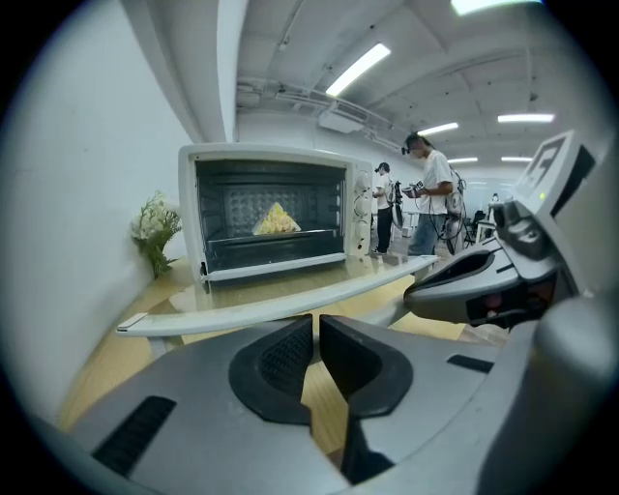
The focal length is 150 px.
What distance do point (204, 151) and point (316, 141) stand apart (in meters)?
3.585

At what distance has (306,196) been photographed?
0.325 meters

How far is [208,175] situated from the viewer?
0.767 ft

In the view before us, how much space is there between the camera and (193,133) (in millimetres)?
562

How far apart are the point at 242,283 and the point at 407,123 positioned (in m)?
5.261

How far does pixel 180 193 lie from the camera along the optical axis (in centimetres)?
18.6

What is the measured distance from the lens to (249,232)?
0.293m

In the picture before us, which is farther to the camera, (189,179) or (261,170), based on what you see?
(261,170)

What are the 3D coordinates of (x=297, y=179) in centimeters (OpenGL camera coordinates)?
(-3.3, 15.0, -30.8)

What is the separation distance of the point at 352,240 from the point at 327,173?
17.6 cm

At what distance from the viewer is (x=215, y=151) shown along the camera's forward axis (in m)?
0.193

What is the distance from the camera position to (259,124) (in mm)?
2405

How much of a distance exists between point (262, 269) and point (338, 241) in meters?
0.198

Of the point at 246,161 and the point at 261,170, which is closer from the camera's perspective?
the point at 246,161

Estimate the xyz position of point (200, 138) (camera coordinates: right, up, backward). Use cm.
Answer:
(-73.0, 70.7, -68.8)

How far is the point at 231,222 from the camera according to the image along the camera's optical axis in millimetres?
275

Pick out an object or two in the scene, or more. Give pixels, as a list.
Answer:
- handle [280,304]
